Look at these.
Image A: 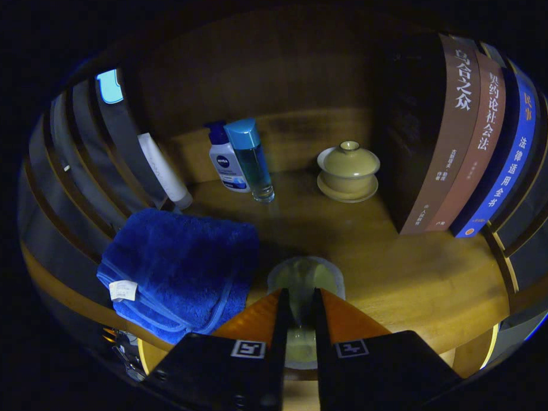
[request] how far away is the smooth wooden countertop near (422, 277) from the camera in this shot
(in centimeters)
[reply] 15.3
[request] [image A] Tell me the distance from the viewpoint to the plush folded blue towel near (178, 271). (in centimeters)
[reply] 16.0
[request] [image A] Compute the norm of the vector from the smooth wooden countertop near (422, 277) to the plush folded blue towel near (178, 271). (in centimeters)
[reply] 25.4
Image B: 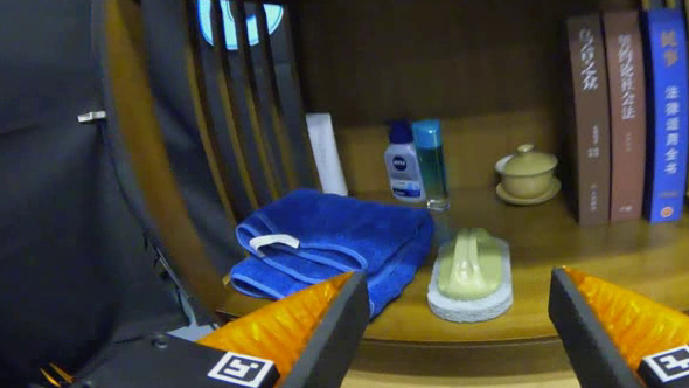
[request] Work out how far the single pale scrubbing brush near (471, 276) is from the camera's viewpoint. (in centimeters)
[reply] 30.5
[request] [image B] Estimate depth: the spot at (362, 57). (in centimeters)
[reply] 54.9
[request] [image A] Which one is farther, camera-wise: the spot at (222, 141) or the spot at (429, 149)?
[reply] spot at (222, 141)
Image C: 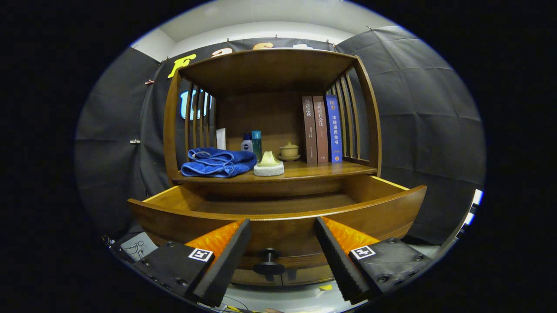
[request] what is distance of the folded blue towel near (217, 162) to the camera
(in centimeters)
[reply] 34.5
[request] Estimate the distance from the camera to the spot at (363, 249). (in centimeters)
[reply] 6.1
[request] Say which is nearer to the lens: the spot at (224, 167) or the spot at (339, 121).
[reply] spot at (224, 167)
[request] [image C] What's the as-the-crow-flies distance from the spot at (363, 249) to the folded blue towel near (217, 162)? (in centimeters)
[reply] 36.3
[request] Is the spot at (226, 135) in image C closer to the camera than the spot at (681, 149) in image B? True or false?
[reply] False.
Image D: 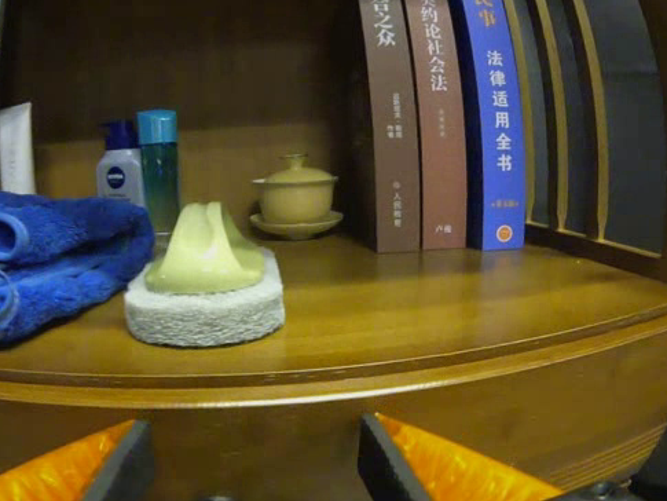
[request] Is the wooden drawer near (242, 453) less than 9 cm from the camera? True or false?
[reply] False.
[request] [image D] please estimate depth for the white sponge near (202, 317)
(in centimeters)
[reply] 17.5
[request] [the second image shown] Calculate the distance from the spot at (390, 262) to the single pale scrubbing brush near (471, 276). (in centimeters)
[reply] 9.5
